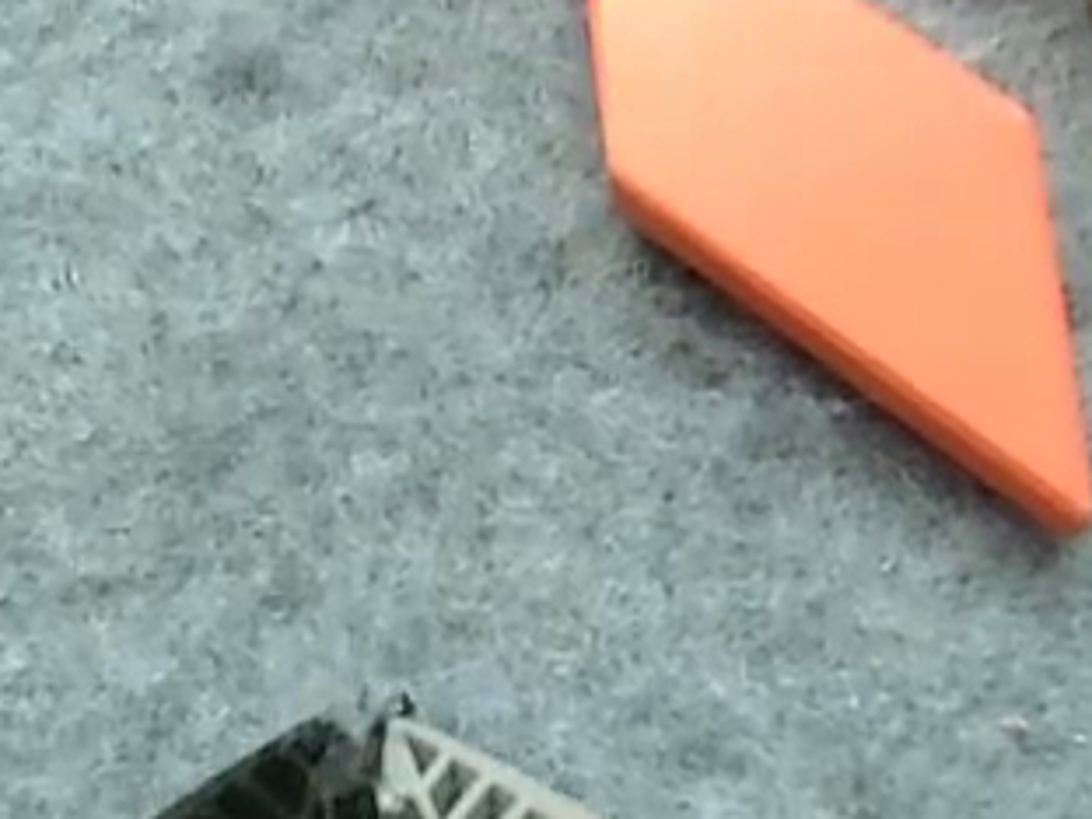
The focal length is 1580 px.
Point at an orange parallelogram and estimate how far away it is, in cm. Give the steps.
Location: (834, 197)
Endpoints: (734, 298), (924, 38)
Size in the image = sqrt((924 - 734)^2 + (298 - 38)^2) = 322 px
Physical size ≈ 2.6 cm
Distance = focal length * physical size / size in the image = 1580 * 2.6 / 322 = 12.8 cm
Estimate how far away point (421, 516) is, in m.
0.143
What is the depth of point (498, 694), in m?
0.140
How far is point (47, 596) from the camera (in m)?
0.148
